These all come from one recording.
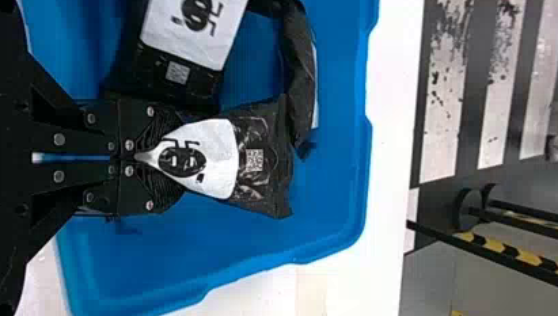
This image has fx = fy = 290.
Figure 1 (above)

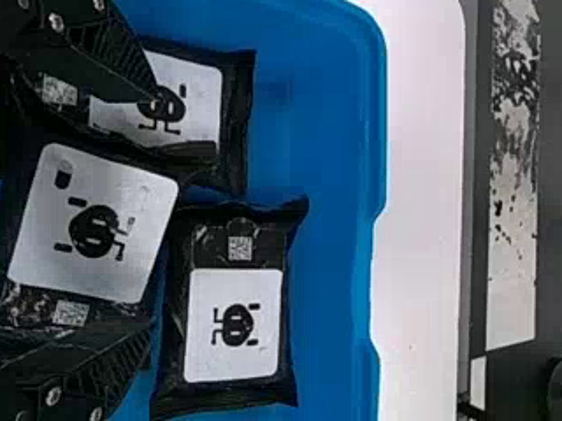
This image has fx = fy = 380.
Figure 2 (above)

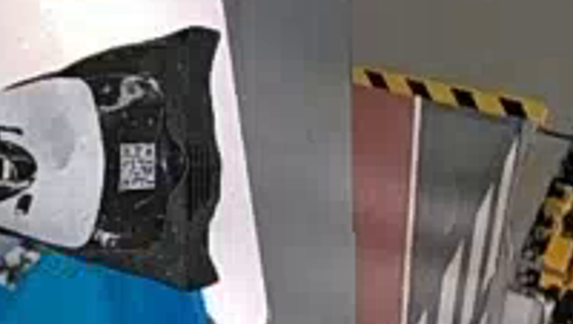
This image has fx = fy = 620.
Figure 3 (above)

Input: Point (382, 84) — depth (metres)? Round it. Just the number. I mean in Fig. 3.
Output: 2.8
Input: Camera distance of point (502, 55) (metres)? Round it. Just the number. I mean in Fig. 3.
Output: 2.5
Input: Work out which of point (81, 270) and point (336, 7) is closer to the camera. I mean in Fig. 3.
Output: point (81, 270)
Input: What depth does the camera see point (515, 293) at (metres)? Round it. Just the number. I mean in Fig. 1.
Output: 1.9
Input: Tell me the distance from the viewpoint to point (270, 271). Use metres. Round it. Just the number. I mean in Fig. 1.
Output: 0.3
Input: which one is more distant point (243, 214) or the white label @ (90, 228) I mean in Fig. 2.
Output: point (243, 214)
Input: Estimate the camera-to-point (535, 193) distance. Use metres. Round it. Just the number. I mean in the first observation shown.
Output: 2.9
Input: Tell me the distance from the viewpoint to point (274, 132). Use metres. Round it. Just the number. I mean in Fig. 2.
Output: 0.3
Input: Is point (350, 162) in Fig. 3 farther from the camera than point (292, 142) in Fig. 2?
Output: Yep
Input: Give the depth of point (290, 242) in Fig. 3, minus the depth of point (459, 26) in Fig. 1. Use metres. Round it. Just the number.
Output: 1.0
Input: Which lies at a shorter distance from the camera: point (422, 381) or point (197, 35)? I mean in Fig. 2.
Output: point (197, 35)
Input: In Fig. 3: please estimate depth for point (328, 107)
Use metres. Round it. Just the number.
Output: 2.8
